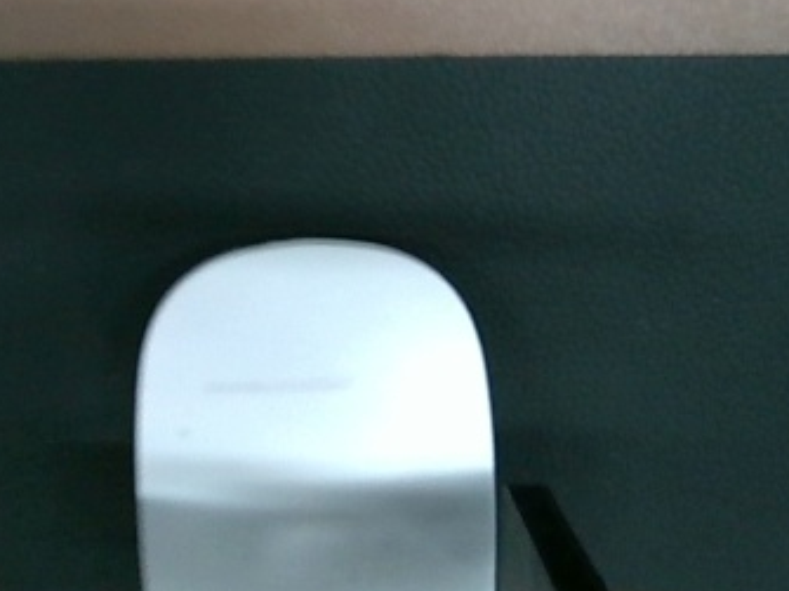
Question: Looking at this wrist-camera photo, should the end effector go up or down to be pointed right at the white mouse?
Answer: Looks like up.

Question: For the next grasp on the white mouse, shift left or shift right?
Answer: Right, no doubt.

